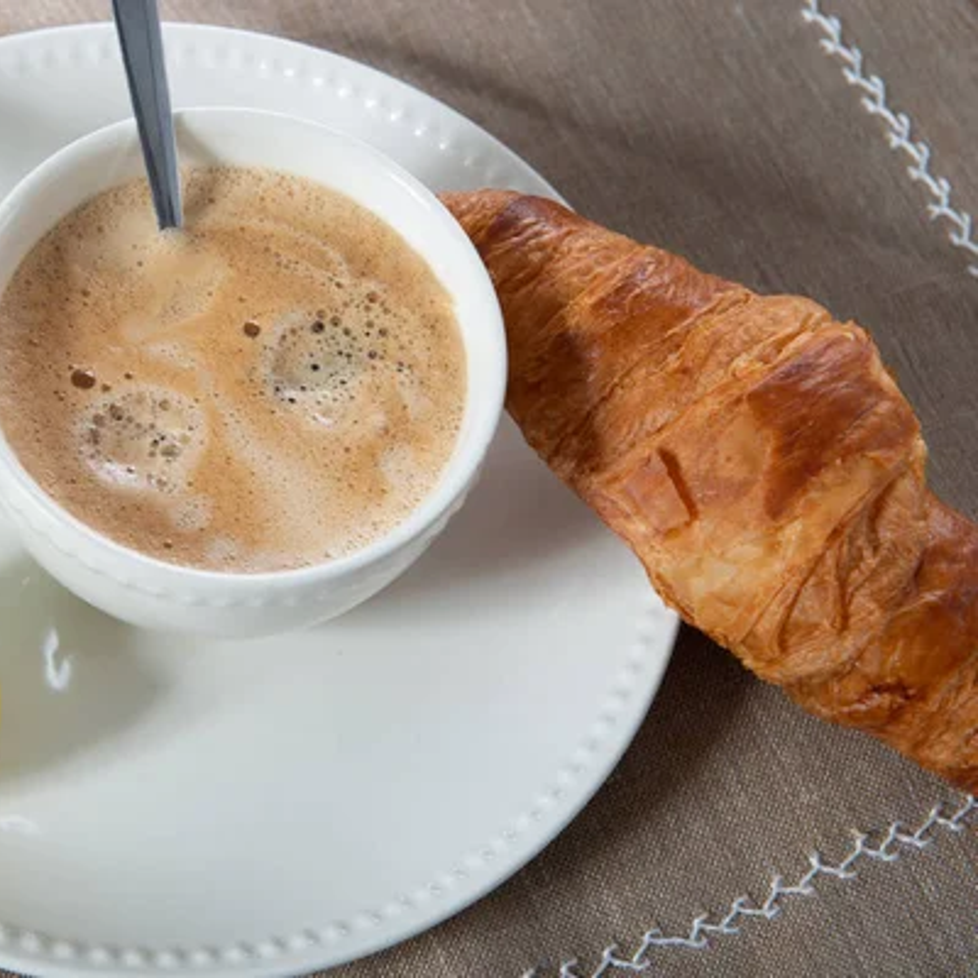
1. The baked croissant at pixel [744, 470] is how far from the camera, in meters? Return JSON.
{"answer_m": 0.411}
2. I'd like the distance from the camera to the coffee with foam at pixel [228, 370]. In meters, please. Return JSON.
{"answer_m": 0.414}
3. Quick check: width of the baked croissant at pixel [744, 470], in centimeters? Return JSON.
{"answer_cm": 5.6}
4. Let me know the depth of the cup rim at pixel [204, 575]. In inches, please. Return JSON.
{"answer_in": 15.0}
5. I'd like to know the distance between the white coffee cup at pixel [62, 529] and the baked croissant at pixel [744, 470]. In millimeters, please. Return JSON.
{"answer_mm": 122}
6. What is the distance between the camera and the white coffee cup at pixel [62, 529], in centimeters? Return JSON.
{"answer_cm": 38.5}
